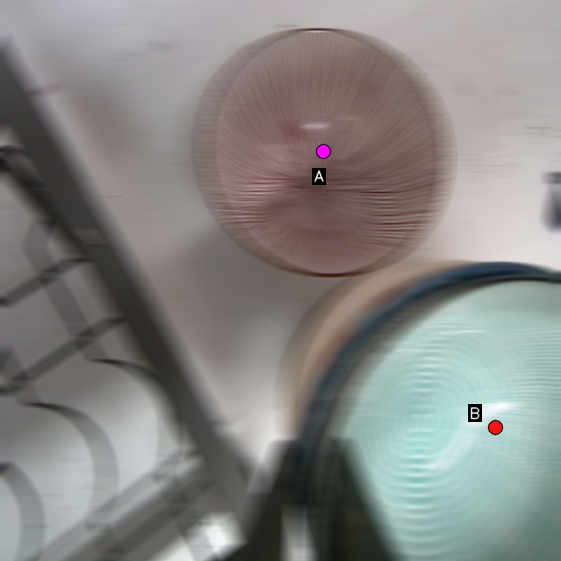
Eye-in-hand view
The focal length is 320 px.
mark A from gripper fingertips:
6.1 in
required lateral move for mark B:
right
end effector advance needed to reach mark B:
0.9 in
